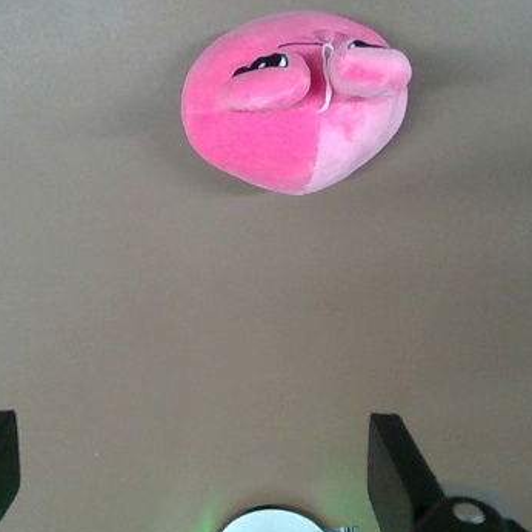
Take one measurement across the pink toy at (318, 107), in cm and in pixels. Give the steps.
Actual size: about 16.7 cm
Edges: (193, 66), (395, 133)
Size in the image = sqrt((395 - 193)^2 + (133 - 66)^2) = 213 px
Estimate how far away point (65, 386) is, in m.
0.68
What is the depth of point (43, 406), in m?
0.69
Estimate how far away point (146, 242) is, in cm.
62.8
